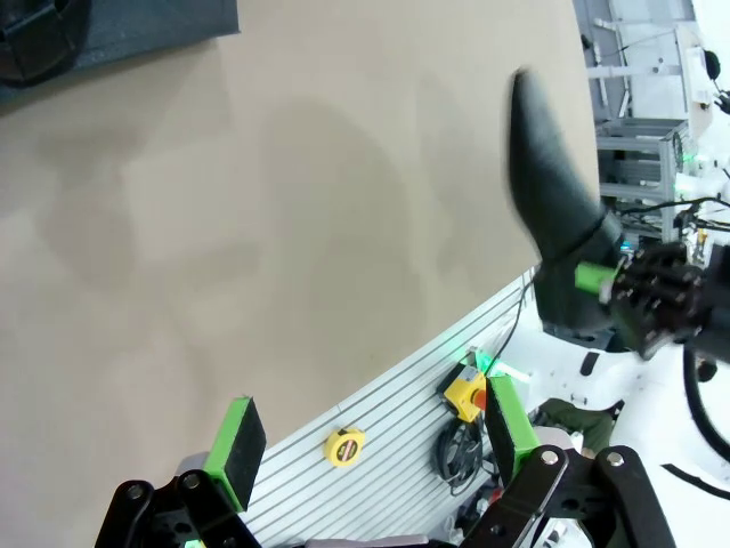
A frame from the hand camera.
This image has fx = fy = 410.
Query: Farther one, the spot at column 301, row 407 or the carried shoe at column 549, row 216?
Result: the spot at column 301, row 407
